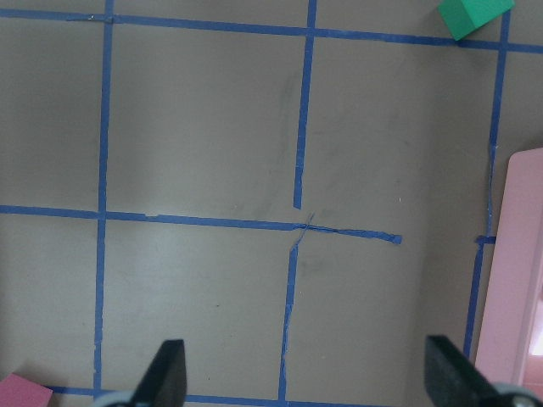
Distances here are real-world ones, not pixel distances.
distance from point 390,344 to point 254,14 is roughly 0.44 meters
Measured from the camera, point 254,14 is 0.47 meters away.
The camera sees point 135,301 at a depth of 0.50 meters.
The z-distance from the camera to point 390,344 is 0.51 meters.
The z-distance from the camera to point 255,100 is 0.48 meters.
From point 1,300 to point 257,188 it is 0.36 meters.
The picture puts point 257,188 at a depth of 0.49 meters.
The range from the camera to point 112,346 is 0.51 meters.
